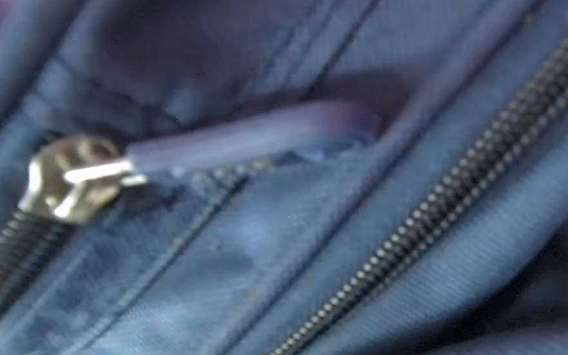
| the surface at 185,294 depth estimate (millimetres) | 74 |
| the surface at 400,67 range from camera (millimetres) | 56 |
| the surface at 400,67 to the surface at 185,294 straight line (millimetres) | 47 |
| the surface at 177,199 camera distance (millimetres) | 69 |
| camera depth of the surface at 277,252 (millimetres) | 64 |
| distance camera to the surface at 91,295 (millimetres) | 81 |
